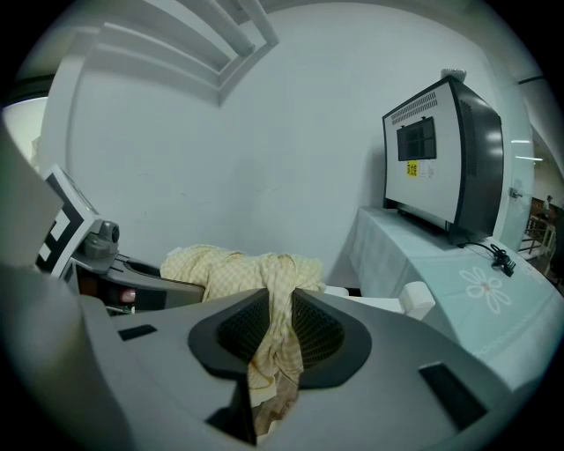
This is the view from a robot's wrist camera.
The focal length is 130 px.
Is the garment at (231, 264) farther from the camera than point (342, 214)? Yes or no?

no

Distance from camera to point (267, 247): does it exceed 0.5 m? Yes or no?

yes

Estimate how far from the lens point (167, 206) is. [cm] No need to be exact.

around 57 cm

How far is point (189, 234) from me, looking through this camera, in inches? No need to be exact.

around 27 in

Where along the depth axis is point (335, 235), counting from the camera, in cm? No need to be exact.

around 85 cm

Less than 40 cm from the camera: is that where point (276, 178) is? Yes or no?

no

